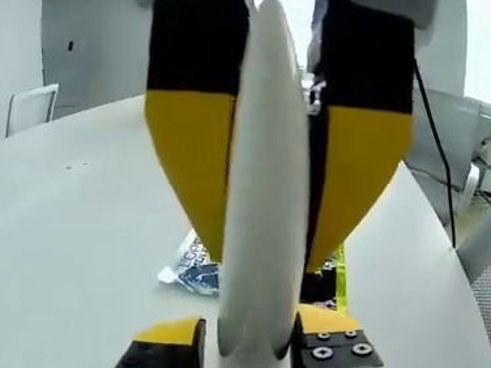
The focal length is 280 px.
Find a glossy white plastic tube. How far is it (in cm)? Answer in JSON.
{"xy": [263, 184], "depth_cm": 5.4}
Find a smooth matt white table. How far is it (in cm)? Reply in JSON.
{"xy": [11, 262], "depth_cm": 21.4}
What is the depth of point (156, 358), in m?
0.067
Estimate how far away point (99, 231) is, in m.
0.281
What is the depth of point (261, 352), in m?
0.076
